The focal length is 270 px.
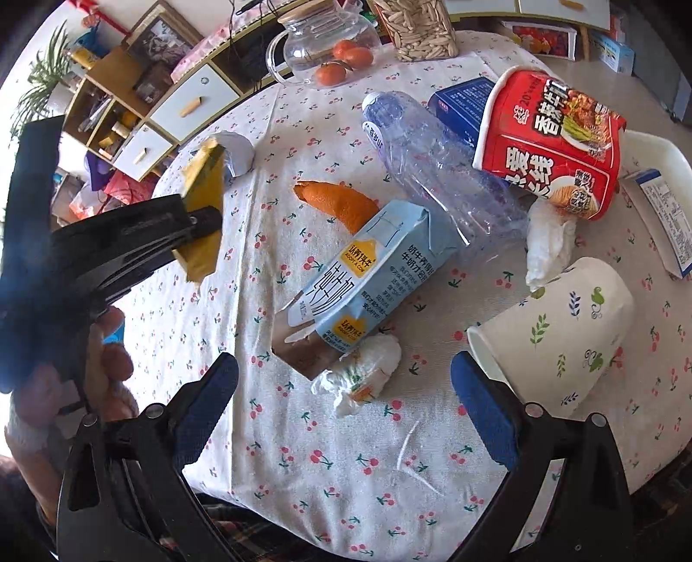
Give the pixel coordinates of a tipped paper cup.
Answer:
(557, 333)

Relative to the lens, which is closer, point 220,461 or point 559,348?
point 559,348

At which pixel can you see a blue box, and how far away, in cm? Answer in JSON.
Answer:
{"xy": [459, 103], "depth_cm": 15.9}

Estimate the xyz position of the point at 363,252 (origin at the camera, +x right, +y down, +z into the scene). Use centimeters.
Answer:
(1.1, -1.8, 16.4)

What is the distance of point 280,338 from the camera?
0.487ft

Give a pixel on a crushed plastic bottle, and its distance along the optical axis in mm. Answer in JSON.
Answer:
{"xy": [432, 164], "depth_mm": 152}

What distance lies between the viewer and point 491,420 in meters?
0.070

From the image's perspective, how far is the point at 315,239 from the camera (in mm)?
224

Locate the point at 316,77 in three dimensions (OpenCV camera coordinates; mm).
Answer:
(-40, -280, 284)

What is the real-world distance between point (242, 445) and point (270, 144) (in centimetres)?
33.3

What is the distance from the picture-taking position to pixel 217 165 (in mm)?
165

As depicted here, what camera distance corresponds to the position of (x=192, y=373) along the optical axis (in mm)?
238

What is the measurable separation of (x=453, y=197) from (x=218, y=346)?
0.769ft

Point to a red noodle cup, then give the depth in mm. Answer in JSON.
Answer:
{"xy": [549, 142], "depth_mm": 98}

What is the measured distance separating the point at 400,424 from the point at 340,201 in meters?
0.162

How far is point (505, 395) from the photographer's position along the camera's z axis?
73mm

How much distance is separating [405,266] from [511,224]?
6.6 centimetres

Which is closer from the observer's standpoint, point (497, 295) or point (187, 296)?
point (497, 295)

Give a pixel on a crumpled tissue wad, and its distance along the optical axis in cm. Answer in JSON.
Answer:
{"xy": [363, 376], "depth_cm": 14.6}

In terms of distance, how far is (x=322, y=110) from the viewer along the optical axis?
11.26 inches

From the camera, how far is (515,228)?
0.124 metres

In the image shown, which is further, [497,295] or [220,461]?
[220,461]

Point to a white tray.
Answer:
(657, 152)
